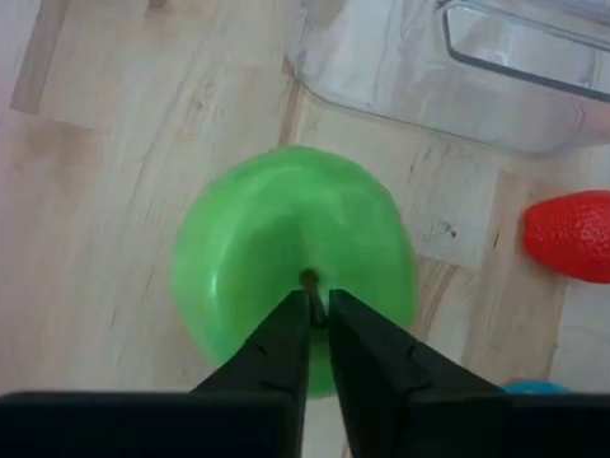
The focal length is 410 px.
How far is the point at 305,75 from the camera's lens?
0.613ft

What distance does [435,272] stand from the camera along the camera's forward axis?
0.189 m

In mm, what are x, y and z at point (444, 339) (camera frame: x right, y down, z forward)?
(62, 49, 187)

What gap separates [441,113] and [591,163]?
3.03 inches

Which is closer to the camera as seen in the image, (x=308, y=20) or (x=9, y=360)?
(x=9, y=360)

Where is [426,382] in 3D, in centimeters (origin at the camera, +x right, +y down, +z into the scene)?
(1.8, 2.3, 6.2)

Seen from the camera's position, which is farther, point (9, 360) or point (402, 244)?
point (9, 360)

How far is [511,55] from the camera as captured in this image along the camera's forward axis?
20.1cm

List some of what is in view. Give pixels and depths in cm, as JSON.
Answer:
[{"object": "green apple", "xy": [291, 255], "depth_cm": 11.3}]

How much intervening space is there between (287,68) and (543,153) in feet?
0.415

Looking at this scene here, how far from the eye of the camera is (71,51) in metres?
0.173

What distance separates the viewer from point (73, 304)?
16.7 centimetres

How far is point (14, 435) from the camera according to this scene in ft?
0.111

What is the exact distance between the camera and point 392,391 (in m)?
0.062

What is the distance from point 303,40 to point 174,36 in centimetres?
5.8

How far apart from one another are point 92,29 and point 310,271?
150 mm

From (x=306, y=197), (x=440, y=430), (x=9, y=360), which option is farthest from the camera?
(x=9, y=360)

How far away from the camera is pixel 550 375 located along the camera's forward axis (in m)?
0.193
